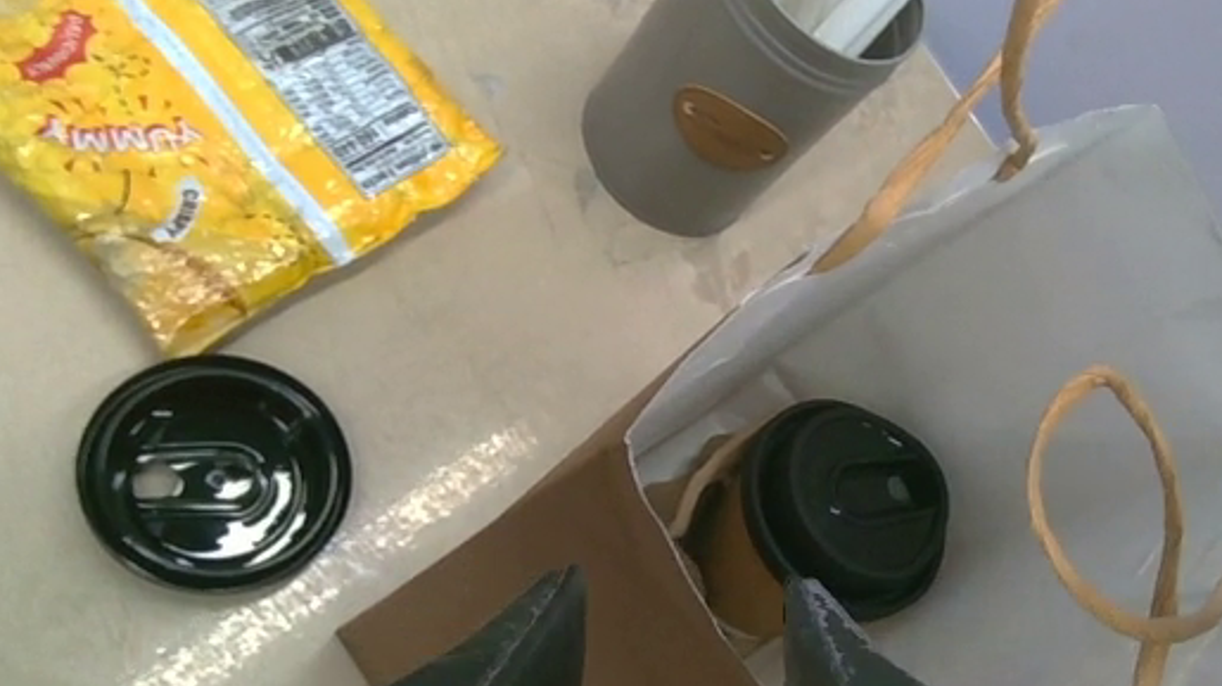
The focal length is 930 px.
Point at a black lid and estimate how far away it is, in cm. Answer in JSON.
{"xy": [212, 461], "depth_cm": 34.4}
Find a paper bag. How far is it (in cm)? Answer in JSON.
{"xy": [957, 319], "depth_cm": 34.4}
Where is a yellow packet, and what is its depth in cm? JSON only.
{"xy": [176, 77], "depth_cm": 36.3}
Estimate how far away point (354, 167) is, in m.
0.393
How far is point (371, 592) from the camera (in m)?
0.371
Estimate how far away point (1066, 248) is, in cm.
30.2
